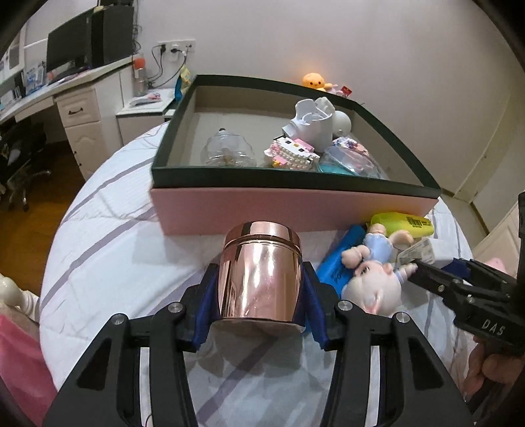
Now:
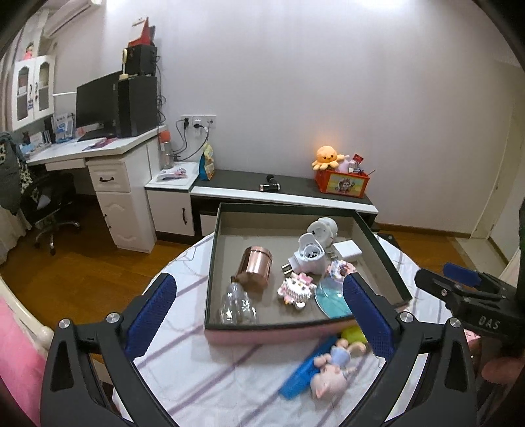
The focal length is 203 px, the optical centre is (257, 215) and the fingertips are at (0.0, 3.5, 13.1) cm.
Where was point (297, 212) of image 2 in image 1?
[289, 92]
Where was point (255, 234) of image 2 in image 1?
[238, 112]
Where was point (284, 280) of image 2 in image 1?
[275, 140]
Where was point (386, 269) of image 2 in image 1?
[404, 160]
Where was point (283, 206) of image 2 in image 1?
[273, 83]
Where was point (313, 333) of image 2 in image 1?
[327, 218]
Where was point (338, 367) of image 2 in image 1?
[387, 265]
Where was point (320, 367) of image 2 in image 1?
[354, 268]
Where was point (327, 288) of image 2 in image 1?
[335, 157]
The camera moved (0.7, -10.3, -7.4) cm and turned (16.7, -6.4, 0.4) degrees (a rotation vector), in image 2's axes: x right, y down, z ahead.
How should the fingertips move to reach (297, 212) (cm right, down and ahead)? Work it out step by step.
Same point in image 1: (289, 92)
Lens distortion: too large to triangulate
Depth ≈ 38.3 cm
Right of the camera = (x - centre x) × depth / focal length = (297 - 257) × 38.3 / 203 = 7.5 cm
Down from the camera = (y - centre y) × depth / focal length = (212 - 215) × 38.3 / 203 = -0.6 cm
From the fingertips = (right, down, depth) - fingertips = (7.5, -0.6, 38.3) - (0.0, 3.5, 13.1) = (7.5, -4.1, 25.2) cm
If I closed now, would that point be between the fingertips? no
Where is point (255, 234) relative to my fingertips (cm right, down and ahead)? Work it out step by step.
Same point in image 1: (238, 112)
Lens distortion: too large to triangulate
Depth ≈ 38.0 cm
Right of the camera = (x - centre x) × depth / focal length = (255 - 257) × 38.0 / 203 = -0.4 cm
Down from the camera = (y - centre y) × depth / focal length = (234 - 215) × 38.0 / 203 = 3.6 cm
From the fingertips = (right, down, depth) - fingertips = (-0.4, 3.6, 38.0) - (0.0, 3.5, 13.1) = (-0.4, 0.1, 24.9) cm
If I closed now, would that point be between the fingertips? no
